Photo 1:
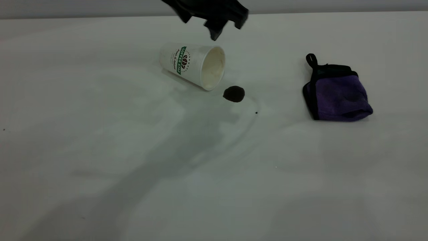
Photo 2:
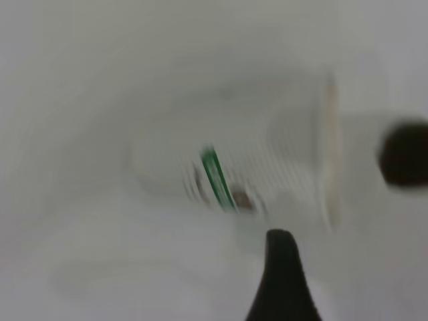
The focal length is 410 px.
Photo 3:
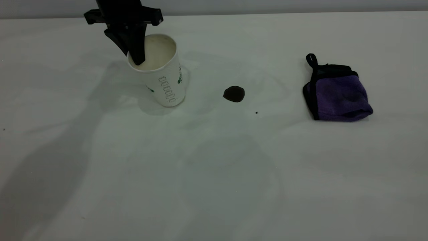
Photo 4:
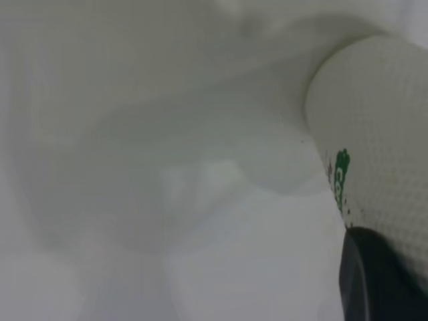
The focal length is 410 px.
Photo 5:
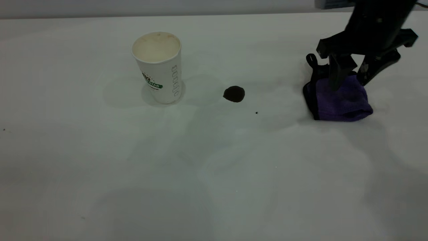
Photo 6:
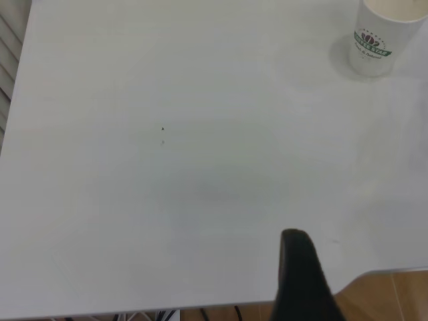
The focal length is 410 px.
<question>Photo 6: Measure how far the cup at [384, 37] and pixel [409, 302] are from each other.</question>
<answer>67 cm</answer>
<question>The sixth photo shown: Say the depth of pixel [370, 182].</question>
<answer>It's about 51 cm away.</answer>
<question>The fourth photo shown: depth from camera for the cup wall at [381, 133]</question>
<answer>14 cm or so.</answer>
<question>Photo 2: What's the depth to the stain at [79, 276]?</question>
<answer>34 cm, roughly.</answer>
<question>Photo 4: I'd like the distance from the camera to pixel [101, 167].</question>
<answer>Maybe 21 cm.</answer>
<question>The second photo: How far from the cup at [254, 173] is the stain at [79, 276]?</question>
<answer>The distance is about 17 cm.</answer>
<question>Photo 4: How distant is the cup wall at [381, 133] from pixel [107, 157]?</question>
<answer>Approximately 13 cm.</answer>
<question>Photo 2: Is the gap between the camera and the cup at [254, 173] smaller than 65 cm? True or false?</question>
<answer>True.</answer>
